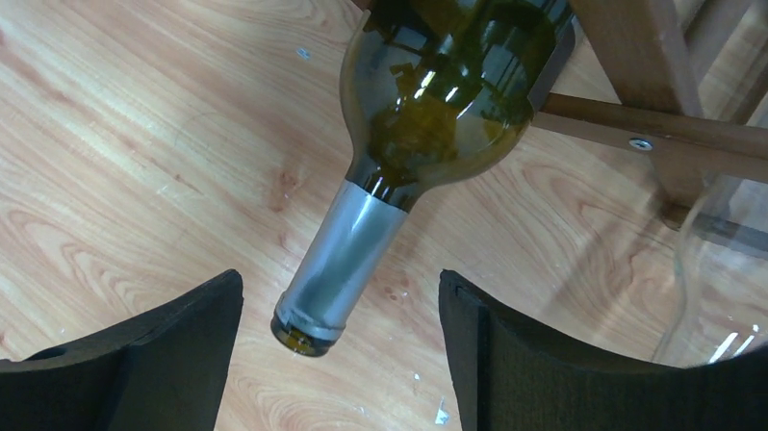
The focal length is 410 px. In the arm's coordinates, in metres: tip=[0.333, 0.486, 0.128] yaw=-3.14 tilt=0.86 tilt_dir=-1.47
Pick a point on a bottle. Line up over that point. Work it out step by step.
Bottle: at (454, 62)
Going straight down, the gripper lands at: (342, 280)
Offset right in the picture ≈ 0.039 m
Offset up in the picture ≈ 0.074 m
Picture right, in the arm's axes = (cos(yaw), sin(yaw)) = (cos(-3.14), sin(-3.14)) = (-1.000, -0.002)
Picture up, in the arm's axes = (-sin(yaw), cos(yaw)) = (0.002, -1.000)
Move = offset right × picture right + offset up × picture up = 0.039 × (-1.000, -0.002) + 0.074 × (0.002, -1.000) = (-0.039, -0.074) m
Goal = tip + move = (0.333, 0.486) + (-0.039, -0.074) = (0.294, 0.412) m
Distance to move = √((-0.039)² + (-0.074)²) = 0.084 m
Lined up already (within 0.02 m)? 0.084 ≥ 0.02, so no
